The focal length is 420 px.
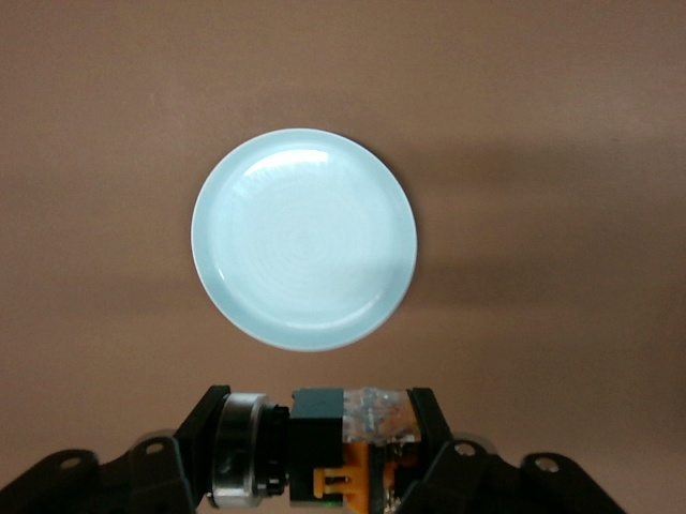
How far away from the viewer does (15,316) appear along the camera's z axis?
39.4cm

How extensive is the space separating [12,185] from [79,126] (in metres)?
0.085

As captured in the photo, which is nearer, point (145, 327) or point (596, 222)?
point (596, 222)

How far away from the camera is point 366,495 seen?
0.118 meters

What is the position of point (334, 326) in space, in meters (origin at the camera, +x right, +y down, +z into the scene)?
(-0.010, 0.057, 0.365)

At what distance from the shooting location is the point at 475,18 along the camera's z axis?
12.04 inches

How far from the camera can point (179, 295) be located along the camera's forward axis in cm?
37.7

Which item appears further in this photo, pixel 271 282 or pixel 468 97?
pixel 271 282

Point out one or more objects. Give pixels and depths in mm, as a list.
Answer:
- orange switch (359, 444): 119 mm

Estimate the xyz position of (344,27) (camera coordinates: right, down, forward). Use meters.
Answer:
(-0.001, -0.178, 0.313)

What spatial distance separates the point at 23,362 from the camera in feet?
1.333

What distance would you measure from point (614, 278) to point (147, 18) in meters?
0.434

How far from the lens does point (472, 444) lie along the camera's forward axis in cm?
11.3

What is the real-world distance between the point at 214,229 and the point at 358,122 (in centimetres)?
14.8

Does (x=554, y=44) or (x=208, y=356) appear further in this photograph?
(x=208, y=356)

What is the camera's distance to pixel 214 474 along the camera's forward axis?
121mm

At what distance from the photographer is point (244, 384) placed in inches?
15.64

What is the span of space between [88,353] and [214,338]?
5.09 inches
